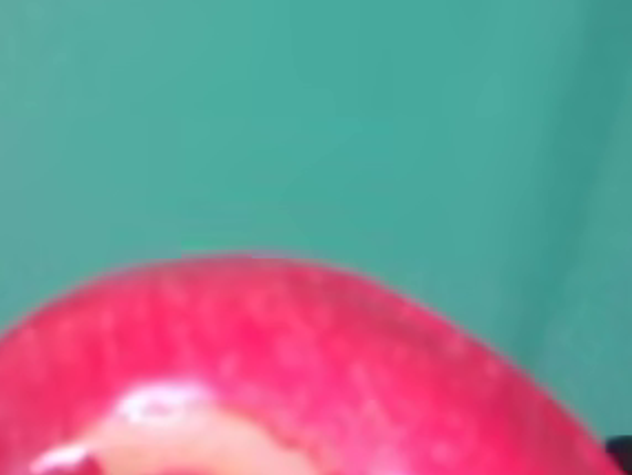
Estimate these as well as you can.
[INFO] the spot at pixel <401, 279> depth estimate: 16.0 cm
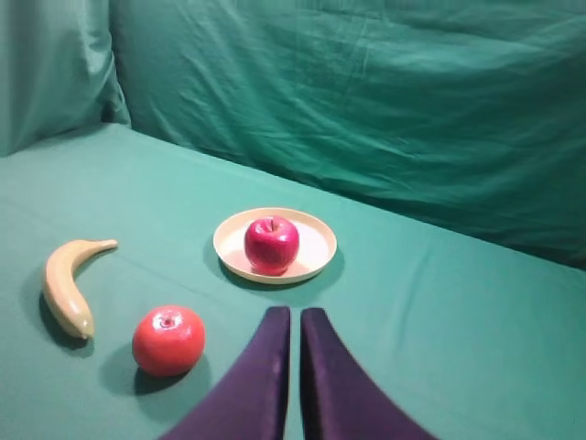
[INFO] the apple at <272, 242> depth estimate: 60.2 cm
